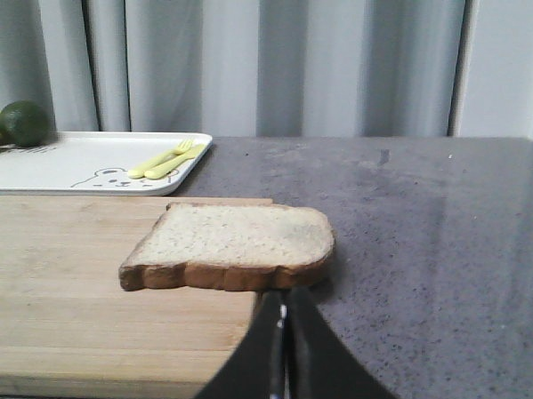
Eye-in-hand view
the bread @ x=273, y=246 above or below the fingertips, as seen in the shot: above
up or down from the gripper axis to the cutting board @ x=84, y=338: down
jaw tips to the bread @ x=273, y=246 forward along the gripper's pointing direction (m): 0.18
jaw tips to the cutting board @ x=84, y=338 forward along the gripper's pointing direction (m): 0.10
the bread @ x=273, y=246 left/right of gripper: left
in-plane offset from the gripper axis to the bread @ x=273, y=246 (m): left: 0.01 and down: 0.07
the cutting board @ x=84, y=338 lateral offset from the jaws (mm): left: 113
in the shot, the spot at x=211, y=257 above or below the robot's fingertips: above
